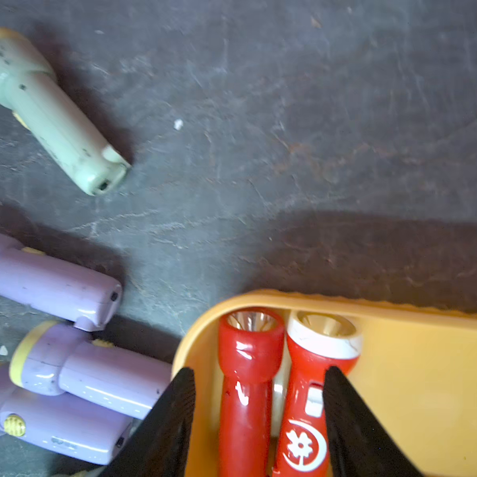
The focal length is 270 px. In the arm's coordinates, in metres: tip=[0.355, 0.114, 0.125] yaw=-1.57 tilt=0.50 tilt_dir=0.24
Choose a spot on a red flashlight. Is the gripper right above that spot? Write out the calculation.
Red flashlight: pixel (250, 333)
Where the gripper would land: (271, 322)
Offset right in the image: about -0.013 m
Offset up in the image: about -0.006 m
Image right, in the arm's axes = (cos(yaw), sin(yaw)) = (cos(-1.57), sin(-1.57)) = (0.001, -1.000)
Image up, in the arm's axes = (-sin(yaw), cos(yaw)) = (1.000, 0.001)
Move = offset right * image right + offset up * image up = -0.013 * (0.001, -1.000) + (-0.006) * (1.000, 0.001) = (-0.006, 0.013) m
Target = tip + move = (0.355, 0.114) + (-0.006, 0.013) = (0.349, 0.127) m
Length of the move = sqrt((-0.006)^2 + 0.013^2) = 0.014 m
Lined up (within 0.02 m)? 0.014 < 0.02, so yes
